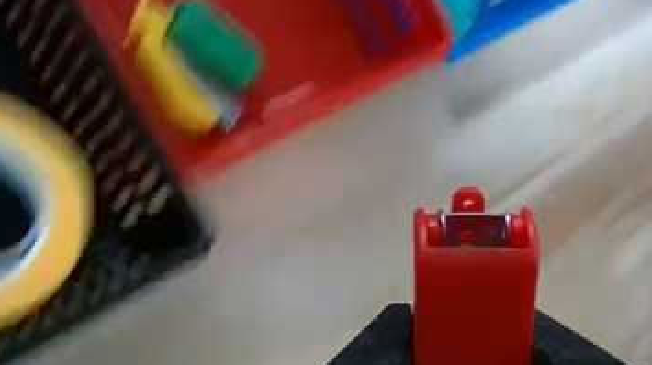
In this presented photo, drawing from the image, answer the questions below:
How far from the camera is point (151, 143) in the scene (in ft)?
0.623

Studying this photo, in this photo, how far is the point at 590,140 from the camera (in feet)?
1.188

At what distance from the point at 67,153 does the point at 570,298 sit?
0.899 ft

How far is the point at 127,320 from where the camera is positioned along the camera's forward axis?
0.228 meters

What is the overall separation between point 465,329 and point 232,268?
0.177 m

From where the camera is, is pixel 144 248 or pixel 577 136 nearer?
pixel 144 248

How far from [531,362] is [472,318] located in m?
0.012

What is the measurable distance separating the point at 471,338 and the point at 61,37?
0.167 meters

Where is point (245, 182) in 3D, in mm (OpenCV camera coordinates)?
(-33, 1, 258)

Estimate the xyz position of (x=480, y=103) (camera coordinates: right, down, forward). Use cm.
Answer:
(8.5, -4.3, 32.5)

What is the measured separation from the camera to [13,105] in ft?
0.584

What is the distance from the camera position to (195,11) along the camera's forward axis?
0.232 m

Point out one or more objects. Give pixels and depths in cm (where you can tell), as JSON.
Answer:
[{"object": "black basket", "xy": [92, 180]}, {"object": "red stapler", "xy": [474, 325], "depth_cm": 8.2}, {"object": "red basket", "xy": [276, 15], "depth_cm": 26.5}]

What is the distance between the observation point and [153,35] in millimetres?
233

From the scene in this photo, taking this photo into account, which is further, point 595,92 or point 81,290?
point 595,92

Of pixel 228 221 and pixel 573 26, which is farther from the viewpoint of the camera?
pixel 573 26

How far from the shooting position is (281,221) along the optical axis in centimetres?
26.2

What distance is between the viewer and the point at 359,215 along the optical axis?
0.279m
